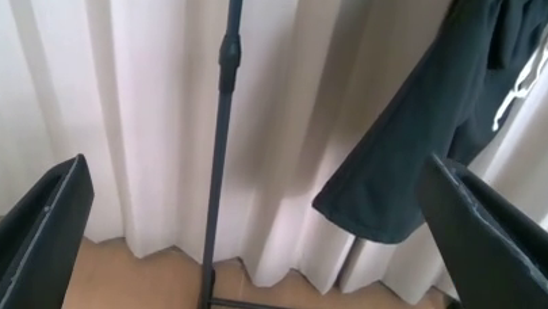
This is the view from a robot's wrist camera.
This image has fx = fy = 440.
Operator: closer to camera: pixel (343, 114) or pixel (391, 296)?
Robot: It looks like pixel (343, 114) is nearer.
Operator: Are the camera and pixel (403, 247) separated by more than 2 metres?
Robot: Nope.
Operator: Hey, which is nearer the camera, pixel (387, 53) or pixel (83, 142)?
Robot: Pixel (387, 53) is closer to the camera.
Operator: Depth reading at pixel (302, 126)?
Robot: Approximately 0.996 metres.
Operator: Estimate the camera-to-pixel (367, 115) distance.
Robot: Roughly 1.011 metres.
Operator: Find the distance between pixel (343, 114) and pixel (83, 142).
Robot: Straight line: 0.654 metres.
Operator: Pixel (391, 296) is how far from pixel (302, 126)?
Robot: Approximately 0.711 metres.
